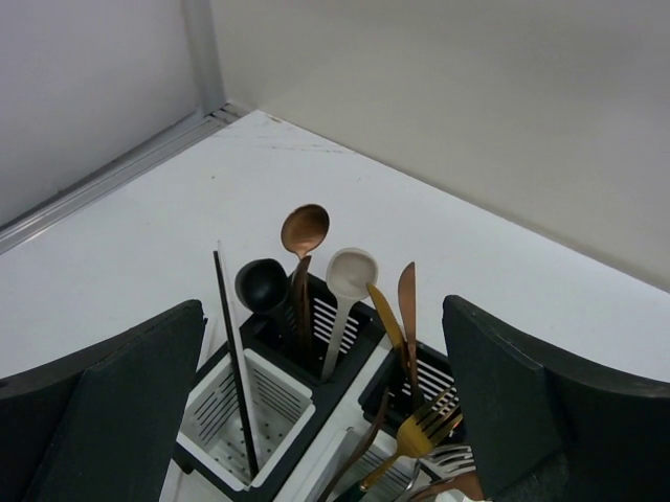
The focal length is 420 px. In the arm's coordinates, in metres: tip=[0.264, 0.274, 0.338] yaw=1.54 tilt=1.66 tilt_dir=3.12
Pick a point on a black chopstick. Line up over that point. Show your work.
Black chopstick: at (245, 431)
Going straight down, the gripper lands at: (316, 473)
Error right in the image ≈ -0.059 m
Error up in the image ≈ 0.043 m
Image right, in the arm's axes = (cos(yaw), sin(yaw)) = (cos(1.54), sin(1.54)) = (0.031, 1.000)
Image up, in the arm's axes = (-sin(yaw), cos(yaw)) = (-1.000, 0.031)
Move = error right × image right + error up × image up = -0.059 × (0.031, 1.000) + 0.043 × (-1.000, 0.031) = (-0.045, -0.058) m
New position = tip + move = (0.264, 0.274) + (-0.045, -0.058) = (0.219, 0.216) m
Distance to move = √((-0.045)² + (-0.058)²) = 0.073 m
Lined up already (within 0.02 m)? 0.073 ≥ 0.02, so no
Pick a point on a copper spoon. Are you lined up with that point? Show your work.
Copper spoon: at (306, 227)
Going straight down, the gripper lands at: (316, 473)
Error right in the image ≈ -0.016 m
Error up in the image ≈ 0.189 m
Image right, in the arm's axes = (cos(yaw), sin(yaw)) = (cos(1.54), sin(1.54)) = (0.031, 1.000)
Image up, in the arm's axes = (-sin(yaw), cos(yaw)) = (-1.000, 0.031)
Move = error right × image right + error up × image up = -0.016 × (0.031, 1.000) + 0.189 × (-1.000, 0.031) = (-0.189, -0.010) m
New position = tip + move = (0.264, 0.274) + (-0.189, -0.010) = (0.075, 0.264) m
Distance to move = √((-0.189)² + (-0.010)²) = 0.189 m
Lined up (within 0.02 m)? 0.189 ≥ 0.02, so no
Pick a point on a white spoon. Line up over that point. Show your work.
White spoon: at (352, 267)
Going straight down, the gripper lands at: (316, 473)
Error right in the image ≈ 0.026 m
Error up in the image ≈ 0.157 m
Image right, in the arm's axes = (cos(yaw), sin(yaw)) = (cos(1.54), sin(1.54)) = (0.031, 1.000)
Image up, in the arm's axes = (-sin(yaw), cos(yaw)) = (-1.000, 0.031)
Move = error right × image right + error up × image up = 0.026 × (0.031, 1.000) + 0.157 × (-1.000, 0.031) = (-0.156, 0.031) m
New position = tip + move = (0.264, 0.274) + (-0.156, 0.031) = (0.108, 0.305) m
Distance to move = √((-0.156)² + 0.031²) = 0.159 m
Lined up already (within 0.02 m)? 0.159 ≥ 0.02, so no
